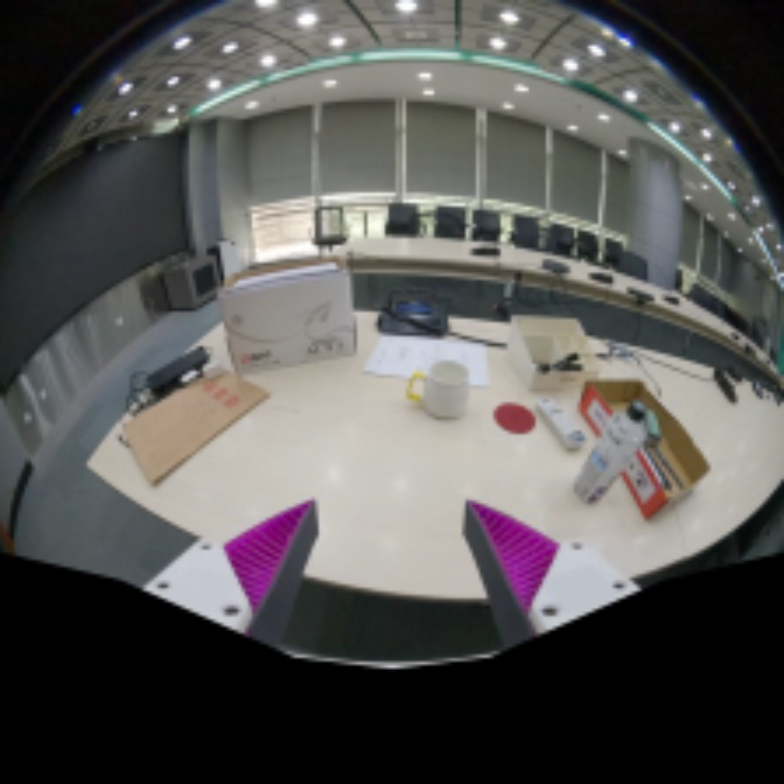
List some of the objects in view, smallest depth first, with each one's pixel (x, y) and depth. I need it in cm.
white plastic bottle: [624, 435], 33.3 cm
white mug: [446, 393], 55.3 cm
white power strip: [551, 411], 57.6 cm
red round coaster: [516, 418], 59.2 cm
black electronic device: [162, 383], 63.7 cm
white cardboard box: [274, 316], 65.4 cm
white paper sheet: [393, 355], 78.9 cm
black electronic device: [404, 313], 90.6 cm
black office chair: [631, 264], 252.4 cm
black office chair: [526, 232], 378.8 cm
black office chair: [561, 236], 408.4 cm
black office chair: [449, 222], 409.4 cm
black office chair: [404, 218], 412.7 cm
black office chair: [484, 222], 422.5 cm
black office chair: [586, 243], 432.2 cm
black office chair: [610, 253], 448.2 cm

